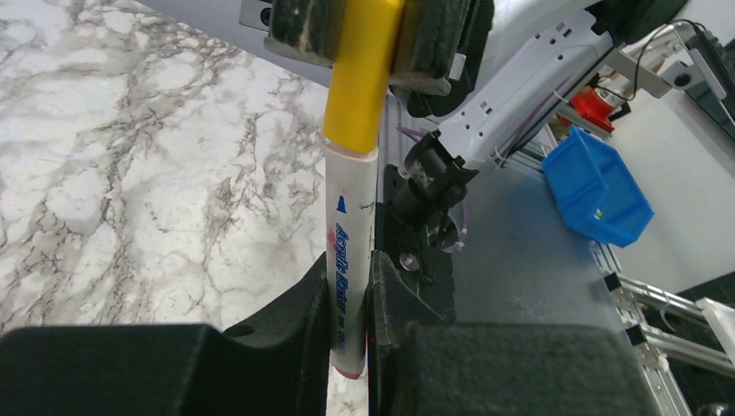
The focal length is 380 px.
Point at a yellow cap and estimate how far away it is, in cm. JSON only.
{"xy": [371, 23], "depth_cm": 6.8}
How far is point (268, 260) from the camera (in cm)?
43.1
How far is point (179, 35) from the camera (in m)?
0.595
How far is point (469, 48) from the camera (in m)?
0.251
